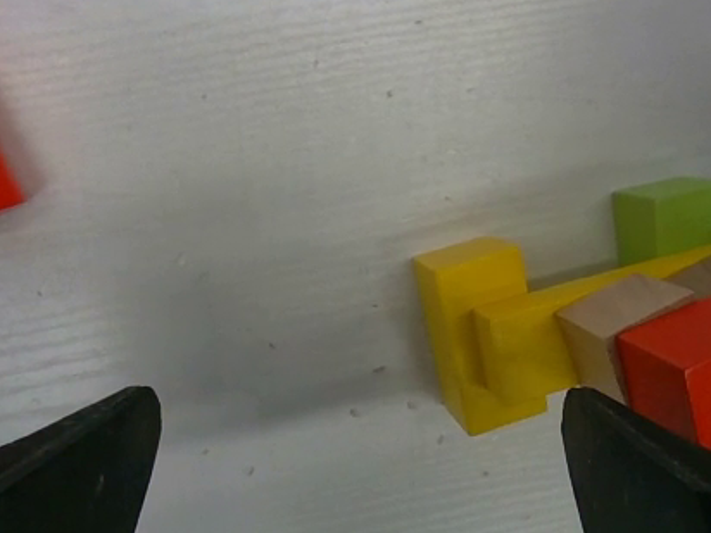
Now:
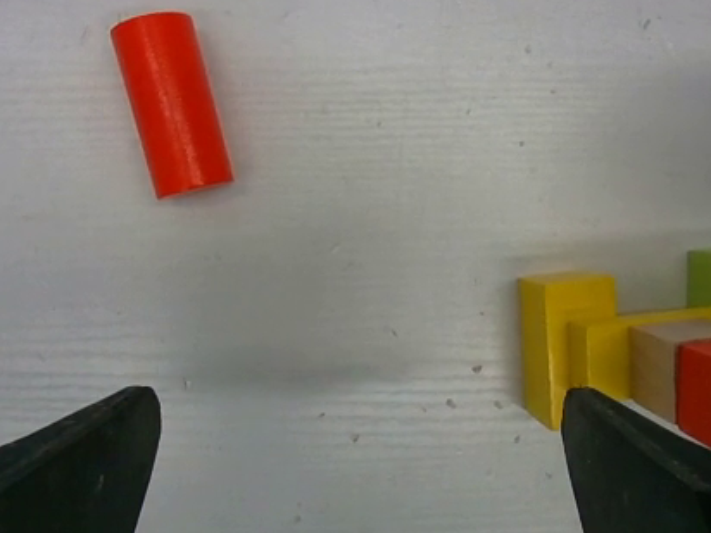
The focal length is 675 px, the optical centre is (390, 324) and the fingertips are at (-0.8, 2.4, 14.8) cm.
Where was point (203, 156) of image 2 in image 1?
out of view
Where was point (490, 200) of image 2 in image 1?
[363, 170]
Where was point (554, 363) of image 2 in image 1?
[462, 359]
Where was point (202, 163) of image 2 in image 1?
out of view
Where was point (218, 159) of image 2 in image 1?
out of view
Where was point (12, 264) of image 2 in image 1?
out of view
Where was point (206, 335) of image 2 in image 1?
[42, 387]
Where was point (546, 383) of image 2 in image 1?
[456, 380]
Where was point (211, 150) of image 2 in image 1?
out of view
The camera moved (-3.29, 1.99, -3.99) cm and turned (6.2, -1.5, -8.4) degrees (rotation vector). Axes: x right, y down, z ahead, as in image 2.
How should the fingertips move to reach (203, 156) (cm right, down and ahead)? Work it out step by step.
Match in image 1: out of view, so can't triangulate
Depth ≈ 20.1 cm
Right of the camera = (x - centre x) * depth / focal length = (203 - 390) * 20.1 / 675 = -5.6 cm
Down from the camera = (y - centre y) * depth / focal length = (156 - 324) * 20.1 / 675 = -5.0 cm
Offset = (right, down, depth) - fingertips = (-5.6, -5.0, 20.1) - (-0.8, 2.4, 14.8) = (-4.8, -7.4, 5.3) cm
Between the fingers? no
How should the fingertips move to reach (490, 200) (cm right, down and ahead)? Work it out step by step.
Match in image 1: (363, 170)
Lens distortion: small
With the camera's turn undone = (363, 170) rotated by (-6.2, 1.5, 8.4) degrees = (398, 244)
Shift in x = 398 - 490 = -92 px
Pixels from centre = 398 - 390 = 8 px
Depth = (focal length * move right - pixels from centre * move ahead) / shift = (675 * (-3.29) - 8 * (-3.99)) / (-92) = (-2220.75 - (-31.92)) / (-92) = -2188.83 / (-92) = 23.8 cm
Right of the camera = (x - centre x) * depth / focal length = (490 - 390) * 23.8 / 675 = 3.5 cm
Down from the camera = (y - centre y) * depth / focal length = (200 - 324) * 23.8 / 675 = -4.4 cm
Offset = (right, down, depth) - fingertips = (3.5, -4.4, 23.8) - (-0.8, 2.4, 14.8) = (4.3, -6.8, 9.0) cm
Between the fingers? no
